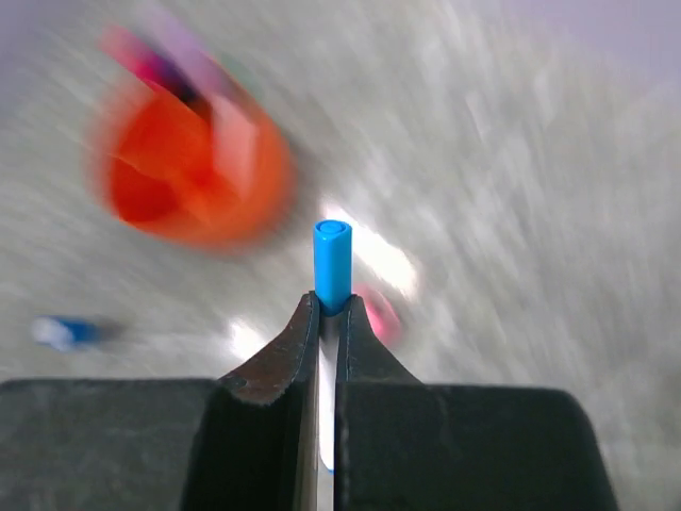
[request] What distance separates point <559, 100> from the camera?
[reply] It's about 36.5 centimetres away.
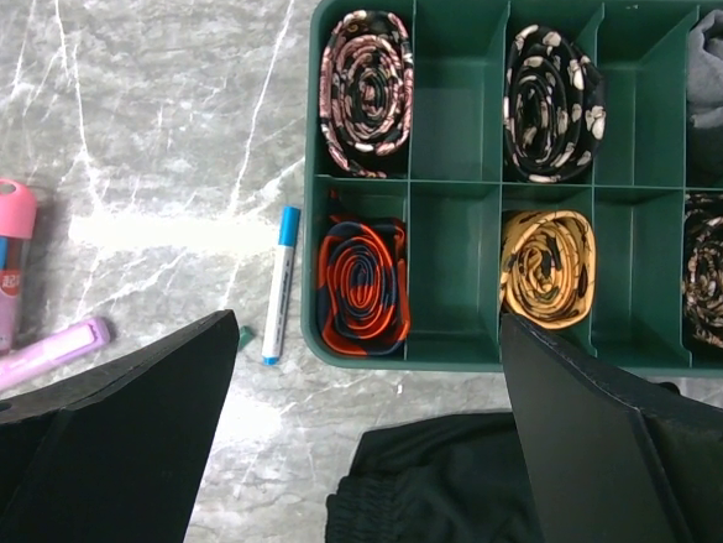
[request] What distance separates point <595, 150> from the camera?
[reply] It's about 29.5 centimetres away.
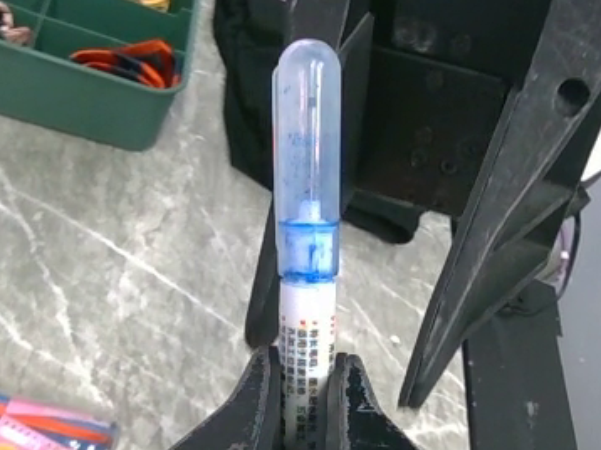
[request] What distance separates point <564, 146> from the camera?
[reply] It's about 14.8 centimetres away.
